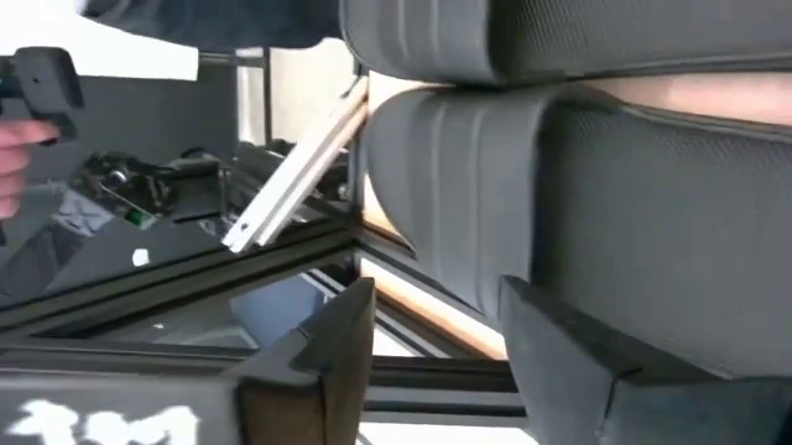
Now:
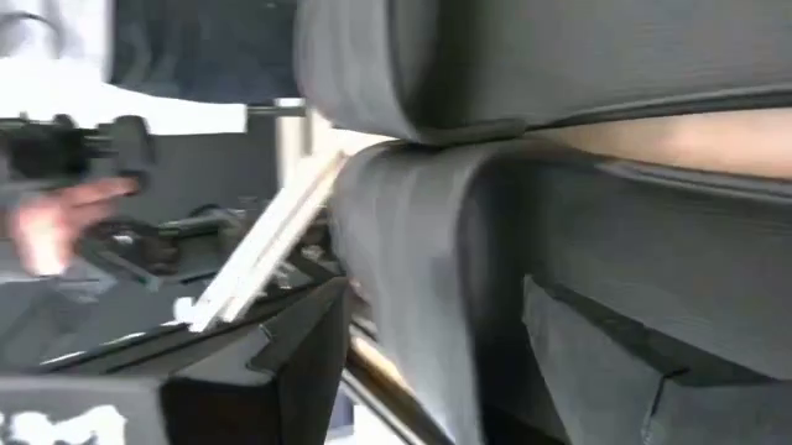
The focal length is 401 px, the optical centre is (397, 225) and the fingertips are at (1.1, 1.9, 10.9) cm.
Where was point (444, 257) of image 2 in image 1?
[521, 183]
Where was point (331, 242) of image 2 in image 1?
[342, 184]
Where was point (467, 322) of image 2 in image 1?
[532, 242]
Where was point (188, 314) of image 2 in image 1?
[226, 239]
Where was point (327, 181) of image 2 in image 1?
[350, 124]
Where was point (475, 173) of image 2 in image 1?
[545, 109]
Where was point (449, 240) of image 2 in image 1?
[527, 167]
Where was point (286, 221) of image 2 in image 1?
[314, 158]
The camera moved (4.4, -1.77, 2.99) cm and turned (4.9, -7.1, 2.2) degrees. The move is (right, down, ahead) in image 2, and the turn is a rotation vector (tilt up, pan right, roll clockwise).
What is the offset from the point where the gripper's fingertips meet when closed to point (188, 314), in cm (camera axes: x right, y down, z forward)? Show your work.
Match in image 1: (226, 239)
Lens distortion: small
With the camera's turn undone = (226, 239) rotated by (-4.9, 7.1, -2.2) degrees = (282, 278)
Disparity in x = 282 - 188 = 94 px
Pixels from centre = 282 - 397 = -115 px
Depth = (focal length * move right - pixels from centre * move ahead) / disparity = (401 * 4.4 - (-115) * 2.99) / 94 = (1764.4 - (-343.85)) / 94 = 2108.25 / 94 = 22.4 cm
Right of the camera = (x - centre x) * depth / focal length = (188 - 397) * 22.4 / 401 = -11.7 cm
Down from the camera = (y - centre y) * depth / focal length = (314 - 225) * 22.4 / 401 = 5.0 cm
From the fingertips = (right, down, depth) - fingertips = (-11.7, 5.0, 22.4) - (1.1, 1.9, 10.9) = (-12.8, 3.1, 11.5) cm
Between the fingers? no
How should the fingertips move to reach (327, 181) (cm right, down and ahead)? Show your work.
Match in image 1: (350, 124)
Lens distortion: small
With the camera's turn undone = (350, 124) rotated by (-4.9, 7.1, -2.2) degrees = (397, 161)
Disparity in x = 397 - 327 = 70 px
Pixels from centre = 397 - 397 = 0 px
Depth = (focal length * move right - pixels from centre * move ahead) / disparity = (401 * 4.4 - 0 * 2.99) / 70 = (1764.4 - 0) / 70 = 1764.4 / 70 = 25.2 cm
Right of the camera = (x - centre x) * depth / focal length = (327 - 397) * 25.2 / 401 = -4.4 cm
Down from the camera = (y - centre y) * depth / focal length = (181 - 225) * 25.2 / 401 = -2.8 cm
From the fingertips = (right, down, depth) - fingertips = (-4.4, -2.8, 25.2) - (1.1, 1.9, 10.9) = (-5.5, -4.7, 14.3) cm
Between the fingers? no
